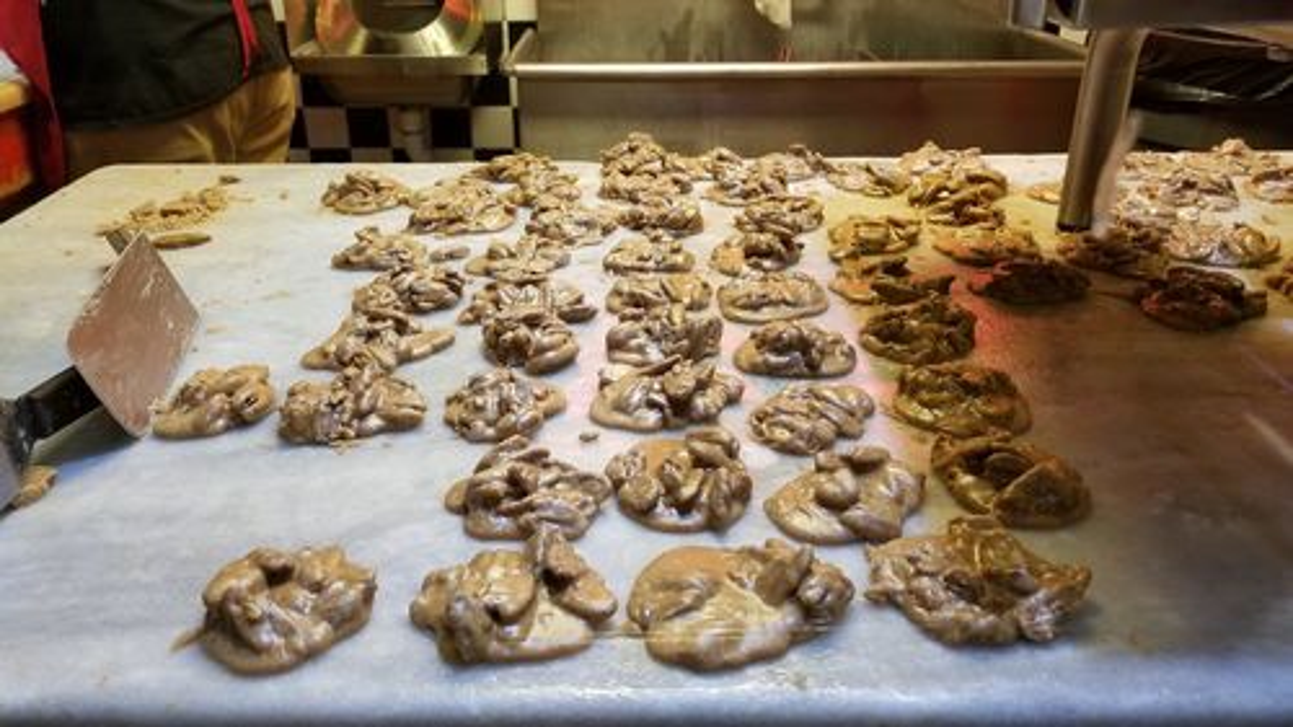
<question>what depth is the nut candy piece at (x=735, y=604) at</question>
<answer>It's 65.7 cm away.</answer>
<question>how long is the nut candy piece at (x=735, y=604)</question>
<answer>About 10.1 cm, I think.</answer>
